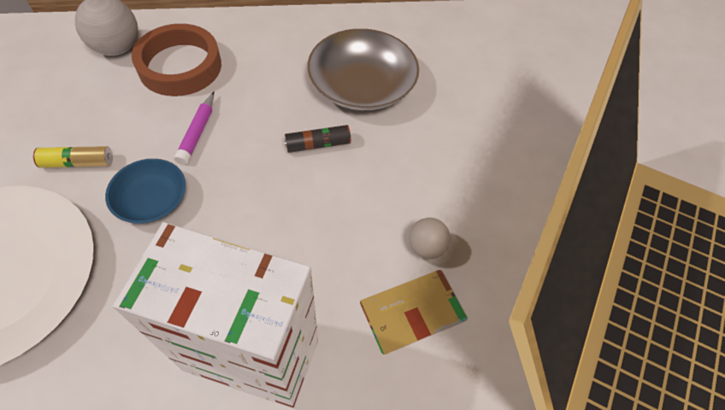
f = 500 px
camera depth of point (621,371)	427 mm
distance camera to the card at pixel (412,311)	458 mm
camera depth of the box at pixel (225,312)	289 mm
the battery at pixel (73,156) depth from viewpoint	508 mm
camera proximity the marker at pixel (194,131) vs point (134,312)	Point (134,312)
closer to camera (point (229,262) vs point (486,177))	Point (229,262)
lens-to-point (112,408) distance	405 mm
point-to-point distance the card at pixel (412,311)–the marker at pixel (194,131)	299 mm
